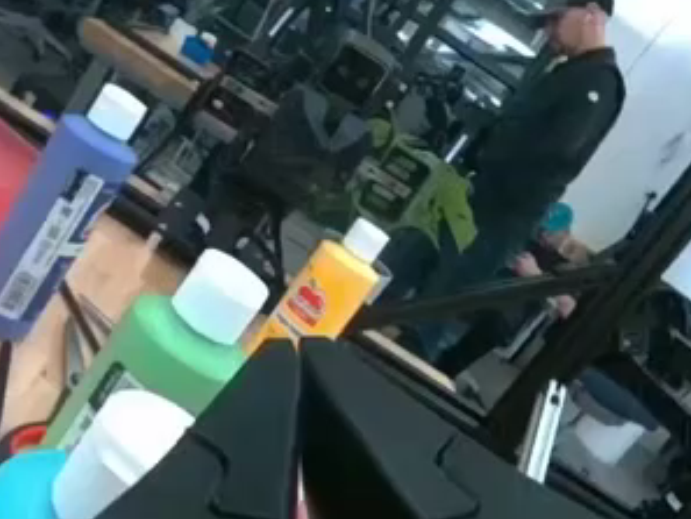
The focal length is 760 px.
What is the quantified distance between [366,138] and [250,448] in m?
0.537

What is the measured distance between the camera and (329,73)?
2.088 feet

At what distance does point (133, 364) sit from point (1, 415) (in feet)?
0.542

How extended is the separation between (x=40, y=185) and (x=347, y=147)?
0.826ft

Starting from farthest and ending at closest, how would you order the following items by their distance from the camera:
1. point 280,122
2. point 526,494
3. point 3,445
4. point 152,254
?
point 152,254
point 280,122
point 3,445
point 526,494

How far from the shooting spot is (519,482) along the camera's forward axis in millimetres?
68

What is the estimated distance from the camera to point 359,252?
21.95 inches

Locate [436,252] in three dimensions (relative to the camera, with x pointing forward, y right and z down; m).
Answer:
(0.872, 0.099, -0.008)

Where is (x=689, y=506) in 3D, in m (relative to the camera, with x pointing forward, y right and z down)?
(0.892, 0.373, 0.270)

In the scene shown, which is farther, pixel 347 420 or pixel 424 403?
pixel 424 403

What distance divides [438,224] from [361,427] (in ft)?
2.526

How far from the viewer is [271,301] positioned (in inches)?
30.95

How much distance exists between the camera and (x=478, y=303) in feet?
2.609

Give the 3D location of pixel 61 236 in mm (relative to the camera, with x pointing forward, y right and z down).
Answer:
(413, -162, -13)

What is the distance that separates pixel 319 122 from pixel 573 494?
20.45 inches

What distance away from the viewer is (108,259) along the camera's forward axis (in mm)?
642

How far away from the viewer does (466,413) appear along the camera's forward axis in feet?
2.807

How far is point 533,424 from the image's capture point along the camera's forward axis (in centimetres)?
79.3

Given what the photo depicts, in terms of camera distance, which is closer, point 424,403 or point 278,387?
point 278,387

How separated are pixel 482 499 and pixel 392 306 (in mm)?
735

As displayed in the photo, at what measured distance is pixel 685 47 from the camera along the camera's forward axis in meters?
4.649

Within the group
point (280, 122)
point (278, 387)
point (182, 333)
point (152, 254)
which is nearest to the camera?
point (278, 387)

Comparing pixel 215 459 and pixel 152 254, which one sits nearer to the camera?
pixel 215 459
